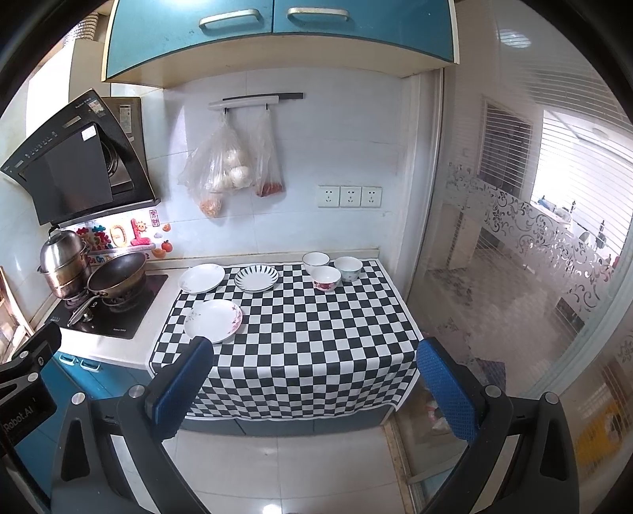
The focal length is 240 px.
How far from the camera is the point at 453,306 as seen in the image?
67.9 centimetres

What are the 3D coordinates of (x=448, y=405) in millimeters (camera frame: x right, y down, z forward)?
(53, 54, 73)

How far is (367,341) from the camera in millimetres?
701

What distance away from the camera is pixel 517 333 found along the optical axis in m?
0.398

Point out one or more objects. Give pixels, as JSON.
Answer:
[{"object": "glass sliding door", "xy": [514, 257]}]

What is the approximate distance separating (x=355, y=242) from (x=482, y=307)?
0.638m

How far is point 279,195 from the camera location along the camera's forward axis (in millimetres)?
924

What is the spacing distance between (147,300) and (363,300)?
86.1 cm

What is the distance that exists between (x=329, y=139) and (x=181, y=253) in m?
0.817

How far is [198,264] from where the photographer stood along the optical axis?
3.434 ft

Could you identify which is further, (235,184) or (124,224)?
(124,224)

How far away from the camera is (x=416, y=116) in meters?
0.674

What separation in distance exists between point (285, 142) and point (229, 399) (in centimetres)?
90.9

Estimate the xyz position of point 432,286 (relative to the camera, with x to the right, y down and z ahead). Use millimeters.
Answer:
(436, 70, 816)

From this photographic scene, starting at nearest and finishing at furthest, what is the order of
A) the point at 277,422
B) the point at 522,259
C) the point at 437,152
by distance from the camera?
the point at 522,259
the point at 437,152
the point at 277,422

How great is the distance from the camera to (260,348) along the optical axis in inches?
26.75

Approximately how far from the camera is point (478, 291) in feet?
1.834

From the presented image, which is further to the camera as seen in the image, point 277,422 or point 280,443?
point 280,443
